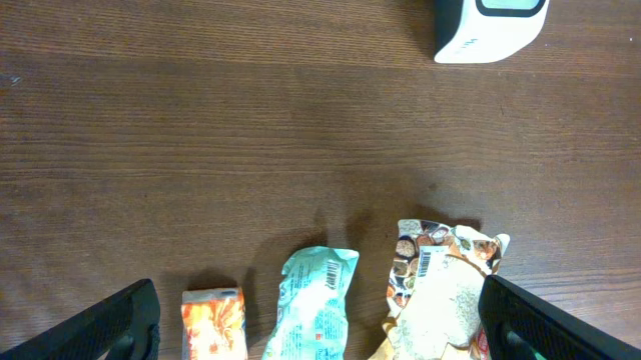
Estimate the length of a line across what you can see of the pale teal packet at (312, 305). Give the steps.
Physical size ≈ 6.2 cm
Edge pixels: (278, 300), (345, 310)
Size in the image = √((345 - 278)² + (310 - 300)²) = 68 px
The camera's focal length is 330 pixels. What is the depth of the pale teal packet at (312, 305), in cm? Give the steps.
Depth = focal length × physical size / size in the image = 330 × 6.2 / 68 = 30.1 cm
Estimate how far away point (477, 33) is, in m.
0.29
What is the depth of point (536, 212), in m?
0.38
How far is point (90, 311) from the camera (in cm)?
7.2
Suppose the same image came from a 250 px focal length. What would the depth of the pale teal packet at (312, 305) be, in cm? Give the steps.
Depth = focal length × physical size / size in the image = 250 × 6.2 / 68 = 22.8 cm
